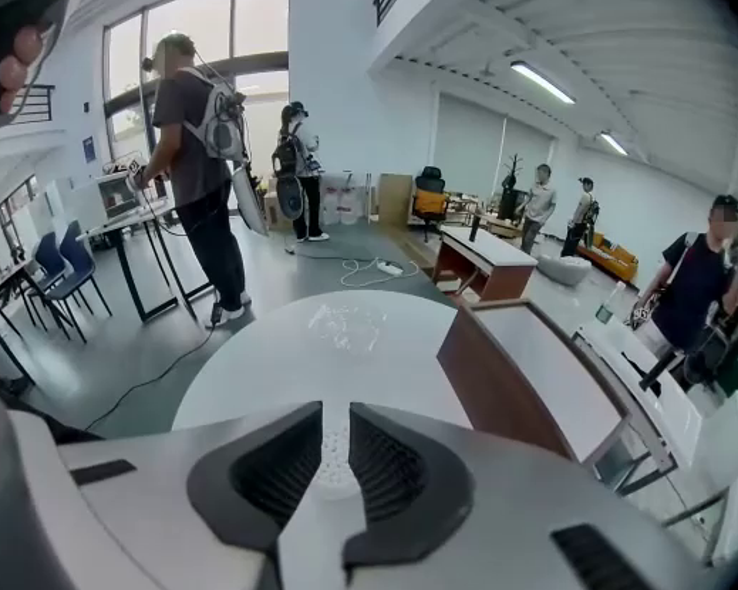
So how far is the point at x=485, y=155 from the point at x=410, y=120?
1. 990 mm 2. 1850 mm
2.
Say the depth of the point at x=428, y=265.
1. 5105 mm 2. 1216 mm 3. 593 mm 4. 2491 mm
4.
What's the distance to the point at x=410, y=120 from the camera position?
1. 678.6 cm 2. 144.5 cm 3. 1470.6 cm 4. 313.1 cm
4.
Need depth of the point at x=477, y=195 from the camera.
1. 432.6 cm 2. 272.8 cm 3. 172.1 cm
1.
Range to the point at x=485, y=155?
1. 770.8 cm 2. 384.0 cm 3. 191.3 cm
2.
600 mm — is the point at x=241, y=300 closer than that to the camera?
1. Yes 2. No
2.
